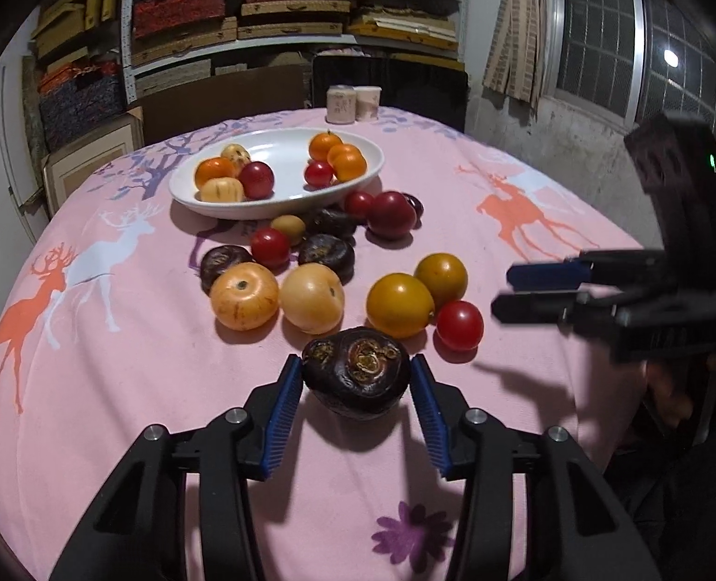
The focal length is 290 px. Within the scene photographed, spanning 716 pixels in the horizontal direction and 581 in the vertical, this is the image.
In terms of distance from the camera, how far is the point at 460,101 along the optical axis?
145.5 centimetres

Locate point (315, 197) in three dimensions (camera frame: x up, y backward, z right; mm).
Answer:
(78, -228, -35)

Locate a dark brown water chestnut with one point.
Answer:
[357, 374]

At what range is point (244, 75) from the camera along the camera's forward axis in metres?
1.01

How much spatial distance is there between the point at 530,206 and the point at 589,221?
0.336 feet

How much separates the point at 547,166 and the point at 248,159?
159.3cm

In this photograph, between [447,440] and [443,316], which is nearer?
[447,440]

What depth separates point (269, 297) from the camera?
0.16 m

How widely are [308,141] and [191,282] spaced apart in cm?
29.7

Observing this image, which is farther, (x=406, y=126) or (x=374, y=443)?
(x=406, y=126)

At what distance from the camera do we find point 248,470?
0.197ft

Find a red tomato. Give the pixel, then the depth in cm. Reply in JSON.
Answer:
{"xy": [460, 325], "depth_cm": 15.1}

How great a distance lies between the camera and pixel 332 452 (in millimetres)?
118

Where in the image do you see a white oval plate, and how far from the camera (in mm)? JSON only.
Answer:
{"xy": [276, 209], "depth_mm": 224}

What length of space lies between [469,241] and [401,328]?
0.452 ft

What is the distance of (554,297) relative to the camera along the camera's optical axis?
0.362 ft

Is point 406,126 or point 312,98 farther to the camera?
point 312,98

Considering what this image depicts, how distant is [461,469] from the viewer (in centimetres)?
6.1

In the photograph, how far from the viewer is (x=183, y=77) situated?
89.2 cm

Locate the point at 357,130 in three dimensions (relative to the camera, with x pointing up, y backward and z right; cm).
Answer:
(33.4, -52.9, -0.1)
